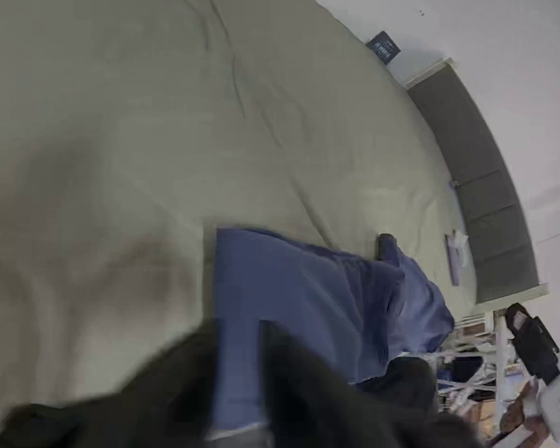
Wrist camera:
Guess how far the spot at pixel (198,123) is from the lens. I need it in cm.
20.2 cm

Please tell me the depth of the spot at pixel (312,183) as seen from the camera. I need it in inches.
11.3 in

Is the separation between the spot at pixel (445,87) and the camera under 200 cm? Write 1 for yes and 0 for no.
1

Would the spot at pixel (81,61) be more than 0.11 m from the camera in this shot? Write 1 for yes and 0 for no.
1

